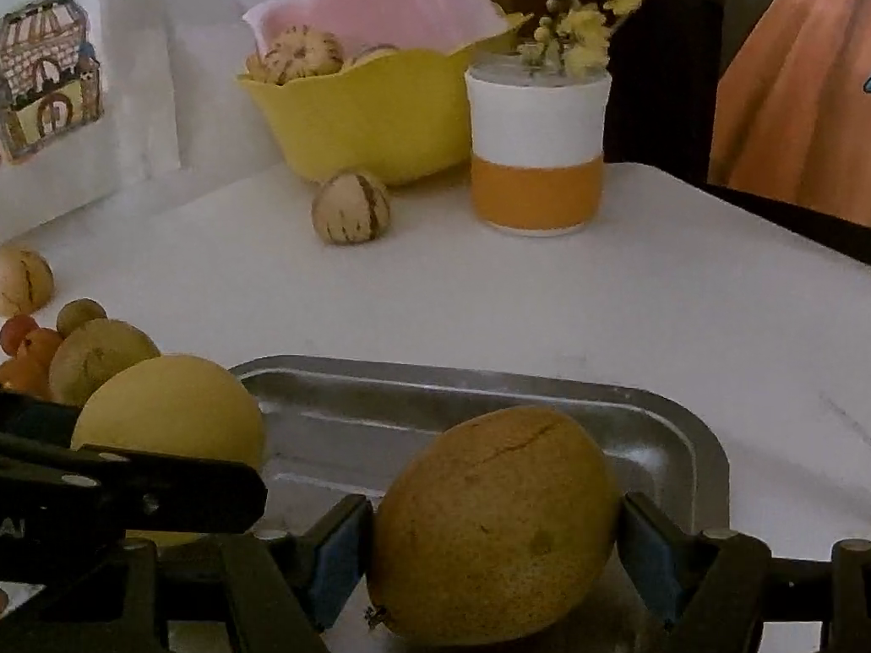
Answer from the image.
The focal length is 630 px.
Suppose you list the objects from nearest to farthest relative to the camera. Is the white-and-orange cup listed earlier than the oval yellow-green fruit at x=495, y=533?
no
Would the white-and-orange cup need a longer hook than the oval yellow-green fruit at x=495, y=533 to pull it in to the camera?
yes
